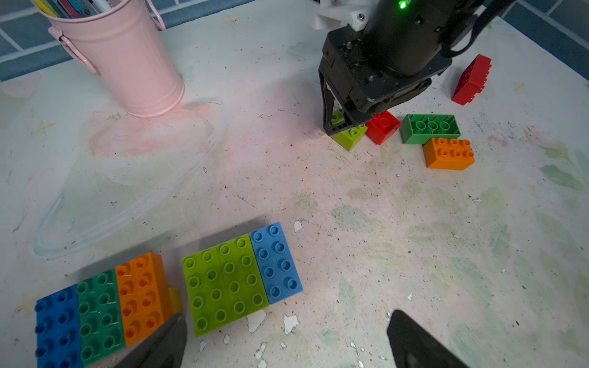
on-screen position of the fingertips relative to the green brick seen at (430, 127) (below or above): below
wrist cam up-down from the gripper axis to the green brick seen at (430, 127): 4cm up
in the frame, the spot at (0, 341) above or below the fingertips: below
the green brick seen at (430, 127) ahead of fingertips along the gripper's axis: 21cm
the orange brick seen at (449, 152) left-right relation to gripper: right
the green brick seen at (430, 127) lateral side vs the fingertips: right
